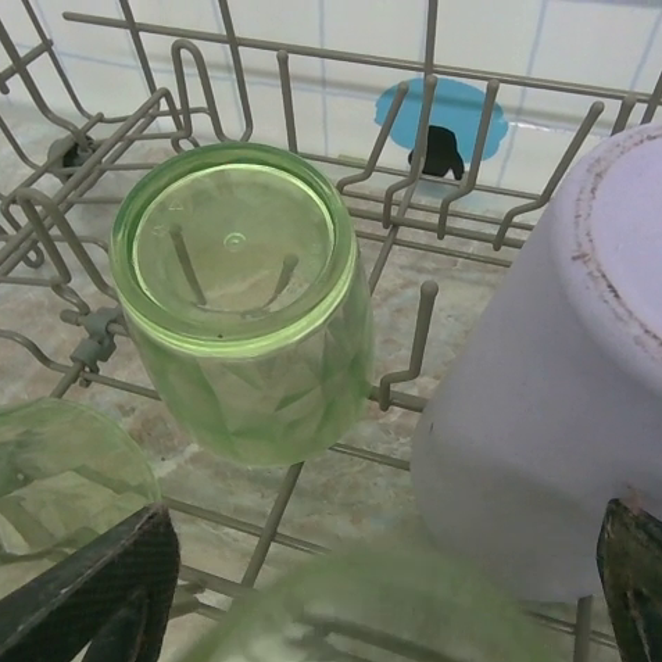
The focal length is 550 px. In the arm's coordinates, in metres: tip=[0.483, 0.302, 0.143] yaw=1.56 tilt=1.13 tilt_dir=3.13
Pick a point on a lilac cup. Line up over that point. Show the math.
Lilac cup: at (621, 361)
Going straight down, the gripper lands at: (391, 653)
Gap right in the image ≈ 0.033 m
Gap up in the image ≈ 0.012 m
Image right, in the arm's axes = (cos(yaw), sin(yaw)) = (cos(1.56), sin(1.56)) = (0.011, 1.000)
Image up, in the arm's axes = (-sin(yaw), cos(yaw)) = (-1.000, 0.011)
Move = gap right · image right + gap up · image up = 0.033 · (0.011, 1.000) + 0.012 · (-1.000, 0.011) = (-0.012, 0.033) m
Target = tip + move = (0.483, 0.302) + (-0.012, 0.033) = (0.471, 0.335) m
Length of the move = √((-0.012)² + 0.033²) = 0.035 m
Already lined up (within 0.02 m)? 0.035 ≥ 0.02, so no
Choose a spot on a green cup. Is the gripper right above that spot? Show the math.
Green cup: at (246, 306)
Going straight down, the gripper lands at: (391, 653)
Gap right in the image ≈ -0.036 m
Gap up in the image ≈ 0.060 m
Image right, in the arm's axes = (cos(yaw), sin(yaw)) = (cos(1.56), sin(1.56)) = (0.011, 1.000)
Image up, in the arm's axes = (-sin(yaw), cos(yaw)) = (-1.000, 0.011)
Move = gap right · image right + gap up · image up = -0.036 · (0.011, 1.000) + 0.060 · (-1.000, 0.011) = (-0.060, -0.035) m
Target = tip + move = (0.483, 0.302) + (-0.060, -0.035) = (0.423, 0.267) m
Length of the move = √((-0.060)² + (-0.035)²) = 0.069 m
Lined up (within 0.02 m)? 0.069 ≥ 0.02, so no
